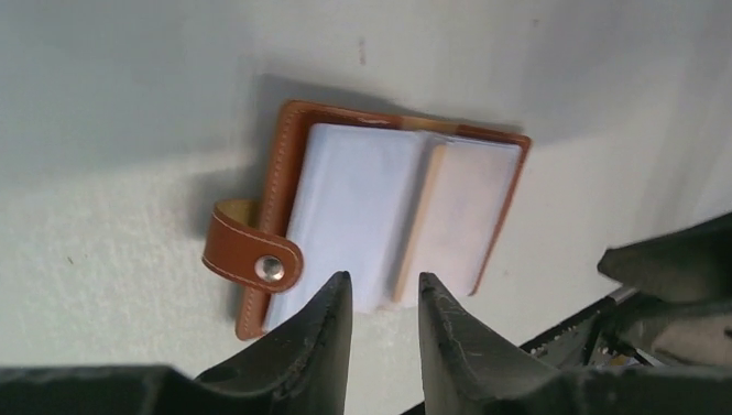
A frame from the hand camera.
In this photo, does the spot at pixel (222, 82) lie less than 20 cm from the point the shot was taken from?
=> Yes.
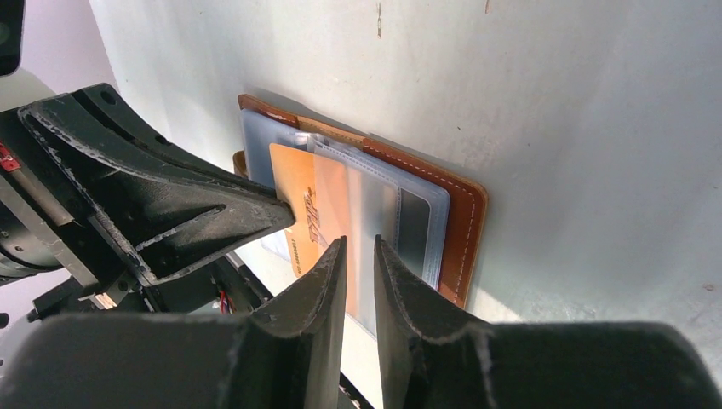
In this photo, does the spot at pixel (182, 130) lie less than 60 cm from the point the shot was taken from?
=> Yes.
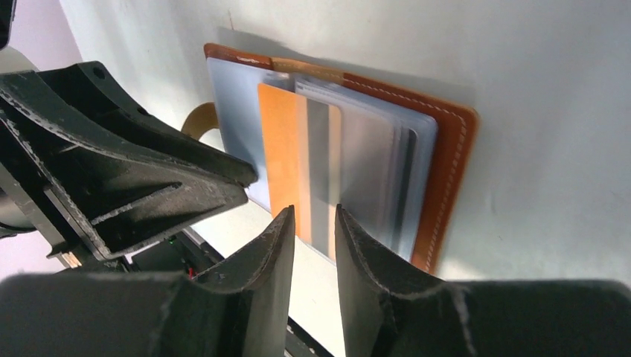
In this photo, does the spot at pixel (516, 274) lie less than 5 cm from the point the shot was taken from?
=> No.
